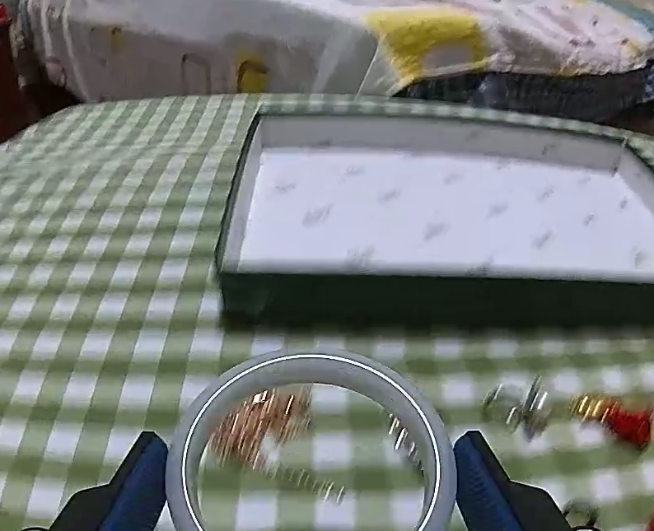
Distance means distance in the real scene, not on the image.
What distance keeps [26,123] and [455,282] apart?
2.16 m

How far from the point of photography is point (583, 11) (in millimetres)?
1217

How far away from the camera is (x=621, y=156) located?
40.8cm

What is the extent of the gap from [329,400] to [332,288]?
0.05 meters

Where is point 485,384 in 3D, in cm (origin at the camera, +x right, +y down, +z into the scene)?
(7.4, 5.4, 22.3)

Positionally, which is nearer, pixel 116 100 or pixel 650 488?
pixel 650 488

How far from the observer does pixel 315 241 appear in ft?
1.00

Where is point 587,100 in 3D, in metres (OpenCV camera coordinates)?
(0.600, -0.392, 1.023)

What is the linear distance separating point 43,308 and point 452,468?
23.7cm

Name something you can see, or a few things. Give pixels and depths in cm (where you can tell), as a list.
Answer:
- bed [313,21]: 61.6 cm
- dark green tray [478,297]: 24.0 cm
- white bangle [189,524]

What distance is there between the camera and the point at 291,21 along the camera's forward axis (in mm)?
644

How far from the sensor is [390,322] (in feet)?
0.83

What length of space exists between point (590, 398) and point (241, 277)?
0.18 metres

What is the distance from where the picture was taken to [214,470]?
0.18 meters

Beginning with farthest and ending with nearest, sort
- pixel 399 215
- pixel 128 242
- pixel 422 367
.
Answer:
1. pixel 399 215
2. pixel 128 242
3. pixel 422 367

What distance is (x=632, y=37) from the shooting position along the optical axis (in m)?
1.17

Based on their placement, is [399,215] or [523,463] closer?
[523,463]

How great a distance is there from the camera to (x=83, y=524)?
0.231ft
